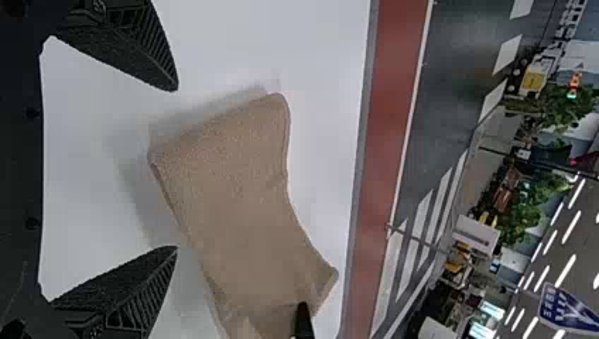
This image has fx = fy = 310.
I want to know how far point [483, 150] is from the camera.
6.87 metres

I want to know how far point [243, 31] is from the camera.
0.33 metres

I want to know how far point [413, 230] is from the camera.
4.63 metres

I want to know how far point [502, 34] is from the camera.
5.06 metres

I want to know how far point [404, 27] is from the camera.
2.35 metres

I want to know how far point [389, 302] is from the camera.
4.88 metres

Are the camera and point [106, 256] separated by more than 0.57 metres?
nope

